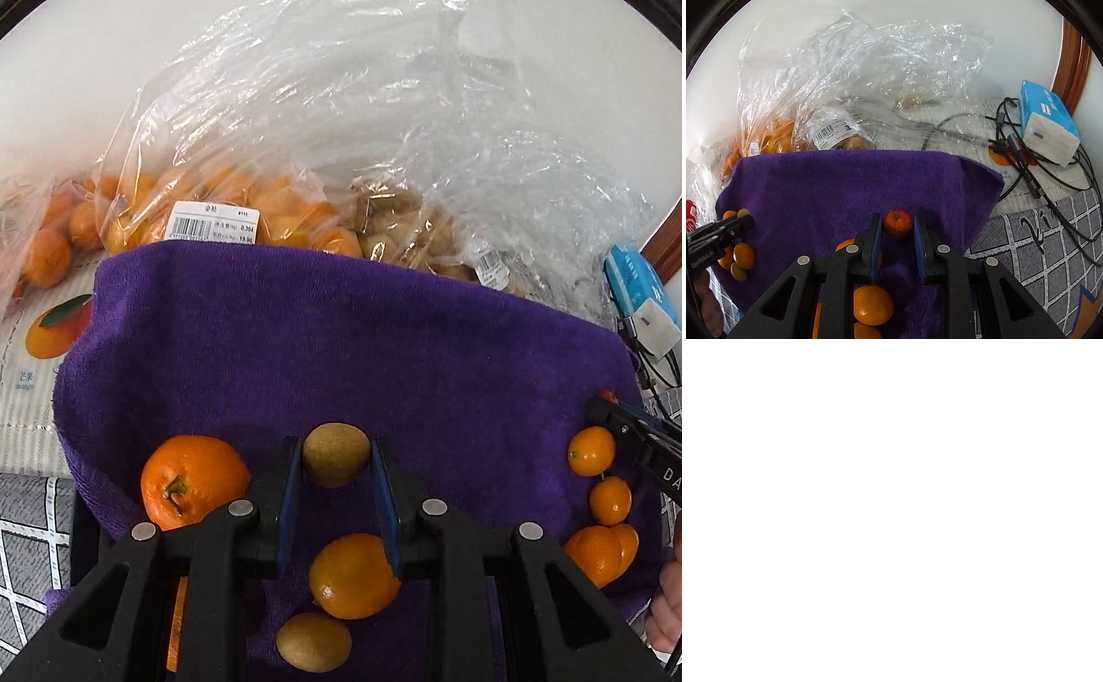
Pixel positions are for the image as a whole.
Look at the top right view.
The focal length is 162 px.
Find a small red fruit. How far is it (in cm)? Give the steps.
Location: (898, 224)
Edge pixels: (896, 209), (900, 238)
Size in pixels = sqrt((900 - 896)**2 + (238 - 209)**2) = 29 px
Real size ~ 2.3 cm
Distance from the camera = focal length * real size / size in pixels = 162 * 2.3 / 29 = 12.8 cm
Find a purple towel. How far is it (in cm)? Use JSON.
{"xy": [842, 188], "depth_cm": 15.6}
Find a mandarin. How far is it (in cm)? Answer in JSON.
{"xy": [872, 304], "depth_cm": 8.1}
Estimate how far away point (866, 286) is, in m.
0.094
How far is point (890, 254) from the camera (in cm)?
11.9
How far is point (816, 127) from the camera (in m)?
0.169
